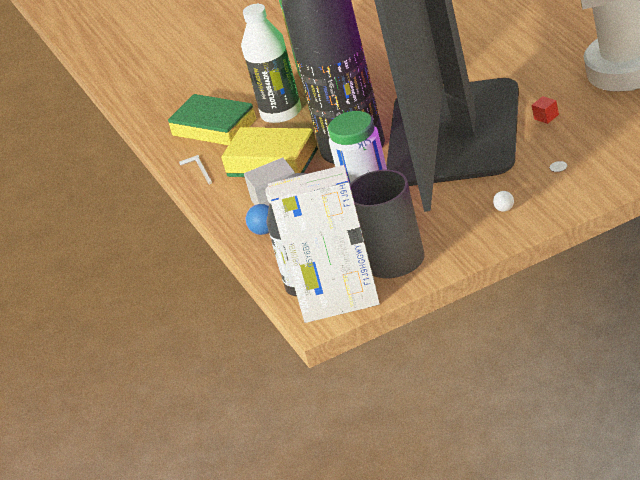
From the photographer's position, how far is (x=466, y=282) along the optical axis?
2986 millimetres

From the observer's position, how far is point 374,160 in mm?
3047

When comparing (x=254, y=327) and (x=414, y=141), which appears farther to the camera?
(x=254, y=327)

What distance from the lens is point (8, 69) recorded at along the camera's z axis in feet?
18.160

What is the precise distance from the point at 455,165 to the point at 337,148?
0.648 ft

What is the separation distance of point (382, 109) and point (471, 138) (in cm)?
17.3

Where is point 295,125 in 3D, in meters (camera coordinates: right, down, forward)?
(-0.033, -0.156, 3.341)

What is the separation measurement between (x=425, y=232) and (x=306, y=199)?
0.251 metres

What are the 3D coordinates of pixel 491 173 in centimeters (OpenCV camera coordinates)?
(22.0, -8.5, 313.7)

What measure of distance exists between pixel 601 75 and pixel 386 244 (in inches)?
17.36

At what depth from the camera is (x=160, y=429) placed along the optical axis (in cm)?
436.2

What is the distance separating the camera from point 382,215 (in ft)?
9.696

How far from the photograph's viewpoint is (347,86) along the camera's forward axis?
3168mm

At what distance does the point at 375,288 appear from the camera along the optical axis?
296.1 centimetres

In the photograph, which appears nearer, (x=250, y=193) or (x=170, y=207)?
(x=250, y=193)

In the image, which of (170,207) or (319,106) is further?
(170,207)

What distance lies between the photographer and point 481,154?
124.74 inches
